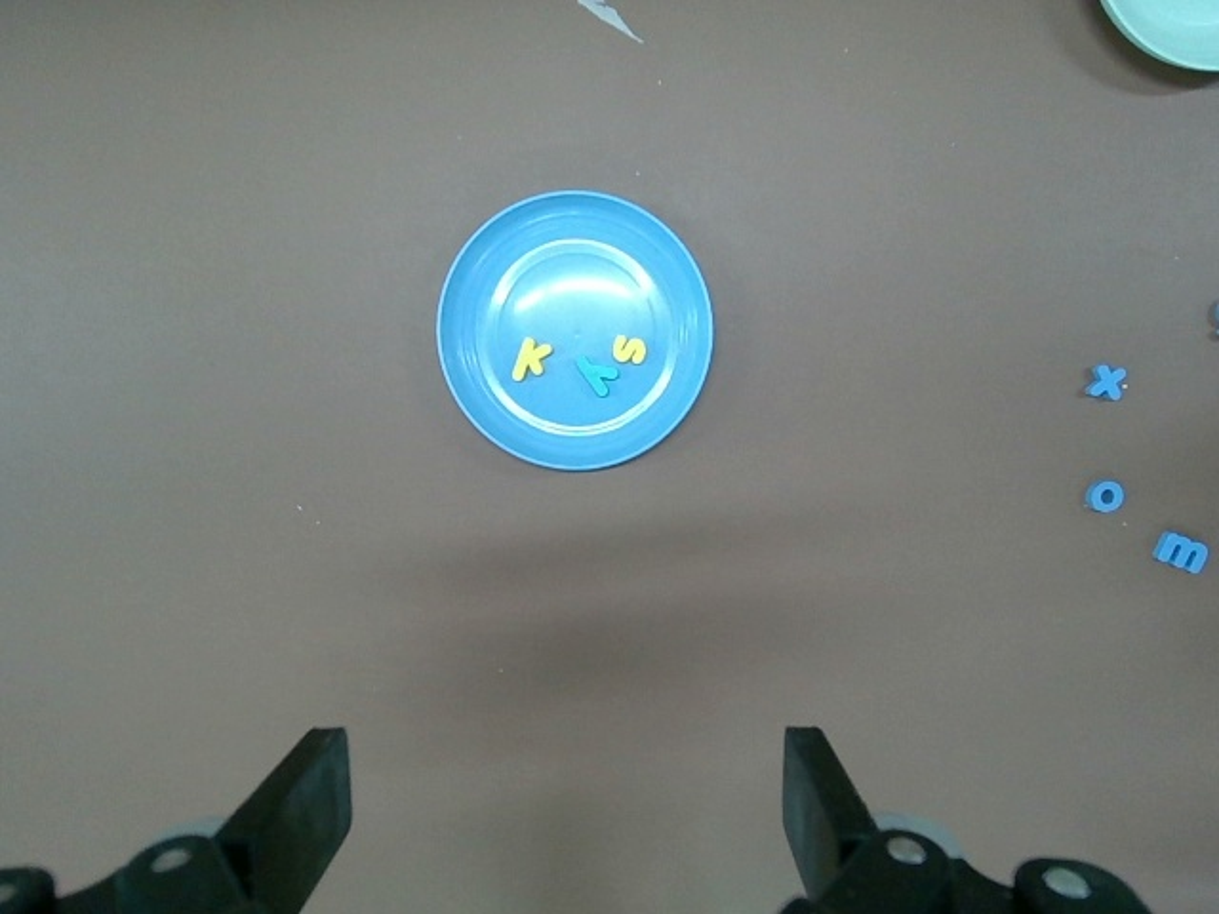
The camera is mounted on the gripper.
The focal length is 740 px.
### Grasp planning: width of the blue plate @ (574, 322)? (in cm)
Close to 19.8 cm.

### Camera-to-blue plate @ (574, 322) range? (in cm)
Roughly 54.6 cm from the viewpoint.

